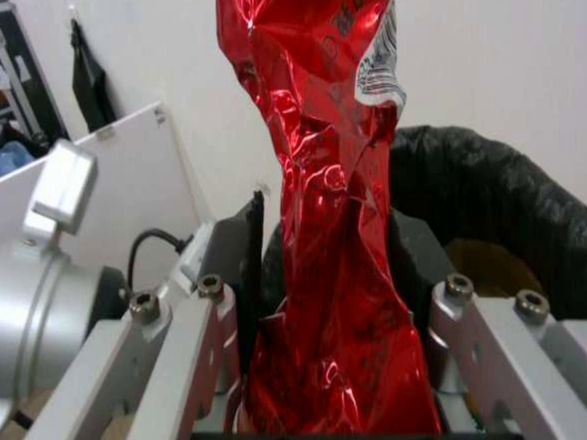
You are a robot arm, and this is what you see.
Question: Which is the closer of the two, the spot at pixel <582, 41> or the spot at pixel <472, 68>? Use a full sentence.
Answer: In the depth comparison of the spot at pixel <582, 41> and the spot at pixel <472, 68>, the closer one is the spot at pixel <582, 41>.

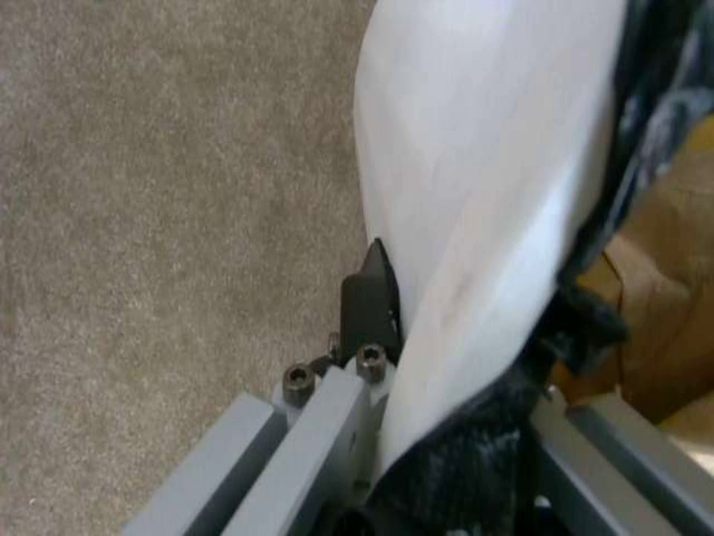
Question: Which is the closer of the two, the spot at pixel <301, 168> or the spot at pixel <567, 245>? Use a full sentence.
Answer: In the depth comparison of the spot at pixel <301, 168> and the spot at pixel <567, 245>, the closer one is the spot at pixel <567, 245>.

